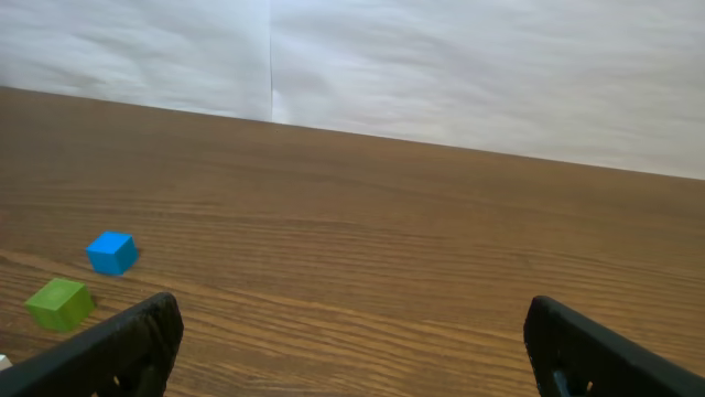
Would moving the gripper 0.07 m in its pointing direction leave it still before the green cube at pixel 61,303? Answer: Yes
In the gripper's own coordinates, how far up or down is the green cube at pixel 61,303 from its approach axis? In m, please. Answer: The gripper should go 0.113 m down.
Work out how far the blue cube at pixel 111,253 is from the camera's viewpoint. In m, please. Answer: It's roughly 0.311 m from the lens.
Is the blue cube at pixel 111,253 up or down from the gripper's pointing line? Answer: Move down.
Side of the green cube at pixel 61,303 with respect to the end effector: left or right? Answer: The answer is left.
